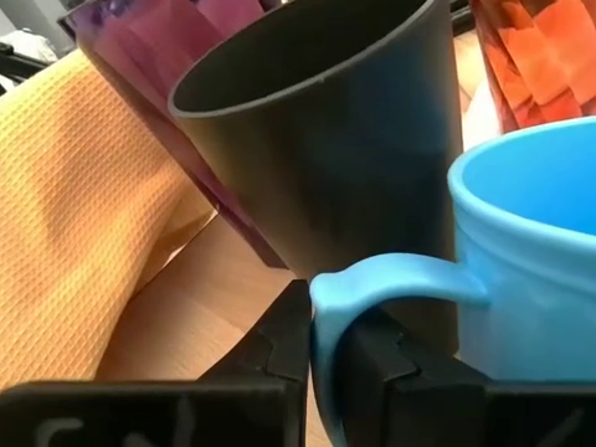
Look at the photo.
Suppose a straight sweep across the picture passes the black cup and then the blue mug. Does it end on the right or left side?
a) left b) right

b

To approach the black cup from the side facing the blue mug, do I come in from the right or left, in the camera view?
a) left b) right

b

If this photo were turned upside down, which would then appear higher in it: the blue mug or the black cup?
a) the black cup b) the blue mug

b

